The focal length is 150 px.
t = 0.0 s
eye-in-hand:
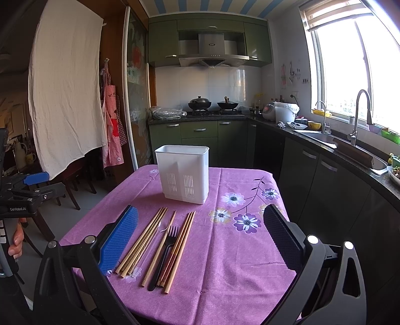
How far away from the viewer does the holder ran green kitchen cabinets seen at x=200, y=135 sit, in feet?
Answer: 6.4 feet from the camera.
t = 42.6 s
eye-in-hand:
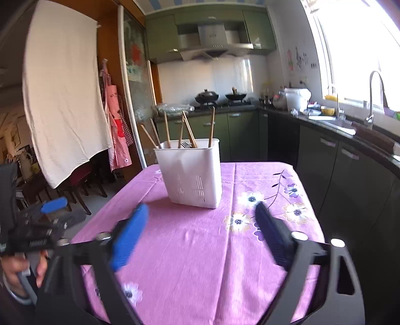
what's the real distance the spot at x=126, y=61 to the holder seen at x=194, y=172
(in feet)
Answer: About 4.7 feet apart.
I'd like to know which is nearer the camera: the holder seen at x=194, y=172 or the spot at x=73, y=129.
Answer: The holder seen at x=194, y=172 is closer.
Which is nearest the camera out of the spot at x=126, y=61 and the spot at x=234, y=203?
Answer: I'd say the spot at x=234, y=203.
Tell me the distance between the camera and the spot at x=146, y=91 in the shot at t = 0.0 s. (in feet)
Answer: 6.0 feet from the camera.
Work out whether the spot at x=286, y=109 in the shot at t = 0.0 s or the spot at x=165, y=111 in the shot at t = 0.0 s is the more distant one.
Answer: I think the spot at x=165, y=111 in the shot at t = 0.0 s.
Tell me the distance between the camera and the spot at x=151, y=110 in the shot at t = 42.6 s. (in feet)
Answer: 5.9 feet, roughly.
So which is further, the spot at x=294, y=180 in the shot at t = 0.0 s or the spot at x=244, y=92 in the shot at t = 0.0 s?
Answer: The more distant is the spot at x=244, y=92 in the shot at t = 0.0 s.
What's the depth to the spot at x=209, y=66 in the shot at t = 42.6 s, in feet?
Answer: 6.5 feet.
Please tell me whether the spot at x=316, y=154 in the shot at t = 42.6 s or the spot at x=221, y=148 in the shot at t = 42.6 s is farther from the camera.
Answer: That's the spot at x=221, y=148 in the shot at t = 42.6 s.
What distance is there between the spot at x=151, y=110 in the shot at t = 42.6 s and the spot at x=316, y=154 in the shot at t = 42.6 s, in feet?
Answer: Straight line: 5.9 feet.
